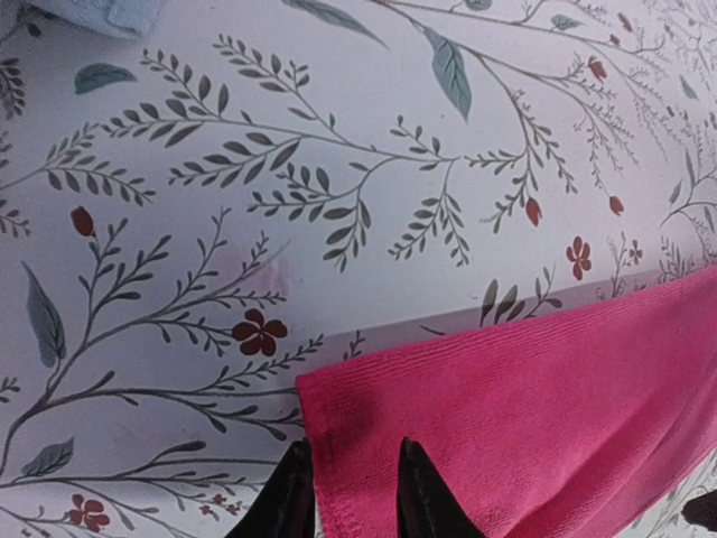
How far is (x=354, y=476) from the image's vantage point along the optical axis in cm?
10.6

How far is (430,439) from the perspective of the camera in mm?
112

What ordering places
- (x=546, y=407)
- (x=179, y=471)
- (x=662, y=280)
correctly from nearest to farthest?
(x=179, y=471), (x=546, y=407), (x=662, y=280)

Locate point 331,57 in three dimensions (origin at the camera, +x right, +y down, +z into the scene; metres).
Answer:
(-0.008, -0.070, 0.116)

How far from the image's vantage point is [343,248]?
0.375 ft

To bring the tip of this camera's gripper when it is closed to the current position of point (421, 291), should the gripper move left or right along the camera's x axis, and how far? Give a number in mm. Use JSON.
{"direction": "right", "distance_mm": 21}

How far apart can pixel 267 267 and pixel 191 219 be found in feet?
0.087

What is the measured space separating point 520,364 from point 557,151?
0.290 ft

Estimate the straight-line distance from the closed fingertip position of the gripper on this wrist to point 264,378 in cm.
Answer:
3.5

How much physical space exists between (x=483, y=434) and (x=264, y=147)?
117 mm

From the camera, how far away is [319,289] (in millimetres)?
112

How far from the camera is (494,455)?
0.117 m

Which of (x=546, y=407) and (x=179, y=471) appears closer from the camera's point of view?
(x=179, y=471)

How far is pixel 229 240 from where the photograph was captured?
10.6cm

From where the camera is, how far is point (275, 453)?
0.106 metres

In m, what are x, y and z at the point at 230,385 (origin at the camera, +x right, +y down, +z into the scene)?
(-0.036, 0.035, 0.104)

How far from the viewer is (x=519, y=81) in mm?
137

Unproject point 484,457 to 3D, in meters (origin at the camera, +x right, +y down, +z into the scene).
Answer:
(0.045, 0.068, 0.116)

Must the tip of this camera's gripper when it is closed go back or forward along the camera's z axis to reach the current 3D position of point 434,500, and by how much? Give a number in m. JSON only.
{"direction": "back", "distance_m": 0.030}

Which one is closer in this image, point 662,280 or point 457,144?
point 457,144

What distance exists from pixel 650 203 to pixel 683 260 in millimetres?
49

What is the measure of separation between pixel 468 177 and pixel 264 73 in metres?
0.077

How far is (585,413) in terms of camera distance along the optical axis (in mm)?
129

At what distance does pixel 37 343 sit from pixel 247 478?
78mm

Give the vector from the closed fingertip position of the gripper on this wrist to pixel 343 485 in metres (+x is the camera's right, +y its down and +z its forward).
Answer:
(-0.004, 0.018, 0.012)

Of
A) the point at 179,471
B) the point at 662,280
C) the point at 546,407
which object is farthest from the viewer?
the point at 662,280
